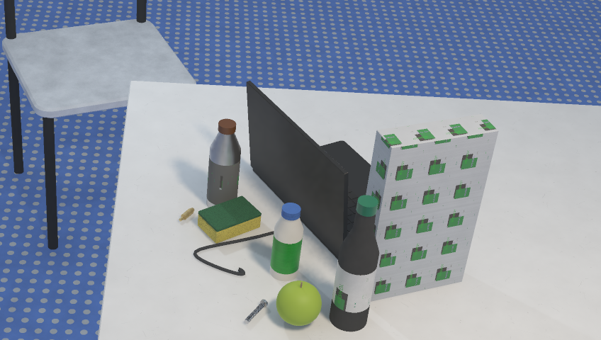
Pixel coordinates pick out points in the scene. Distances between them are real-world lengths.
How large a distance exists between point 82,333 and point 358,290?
130.9 centimetres

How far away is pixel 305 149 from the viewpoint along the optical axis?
5.855ft

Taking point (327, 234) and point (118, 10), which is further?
point (118, 10)

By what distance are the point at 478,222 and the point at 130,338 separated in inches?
26.83

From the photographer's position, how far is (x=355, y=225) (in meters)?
1.595

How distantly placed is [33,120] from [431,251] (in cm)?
211.0

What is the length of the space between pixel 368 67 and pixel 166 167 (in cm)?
213.6

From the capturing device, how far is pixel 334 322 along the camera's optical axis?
5.545 feet

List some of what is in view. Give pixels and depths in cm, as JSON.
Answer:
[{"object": "bottle", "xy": [356, 270], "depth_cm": 161.5}]

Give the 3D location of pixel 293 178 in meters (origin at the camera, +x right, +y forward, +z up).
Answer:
(-0.013, 1.868, -0.015)

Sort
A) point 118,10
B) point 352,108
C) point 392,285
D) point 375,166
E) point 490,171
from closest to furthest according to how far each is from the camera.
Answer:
1. point 375,166
2. point 392,285
3. point 490,171
4. point 352,108
5. point 118,10

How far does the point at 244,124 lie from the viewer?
84.40 inches

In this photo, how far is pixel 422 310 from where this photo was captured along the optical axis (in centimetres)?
174.3

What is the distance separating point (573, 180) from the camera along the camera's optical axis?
2.098m

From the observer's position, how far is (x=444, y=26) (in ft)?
14.377

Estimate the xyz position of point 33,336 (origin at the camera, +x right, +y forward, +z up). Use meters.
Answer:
(-0.670, 2.727, -0.419)

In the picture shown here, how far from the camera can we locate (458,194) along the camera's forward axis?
5.532ft

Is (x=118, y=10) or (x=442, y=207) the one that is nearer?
(x=442, y=207)
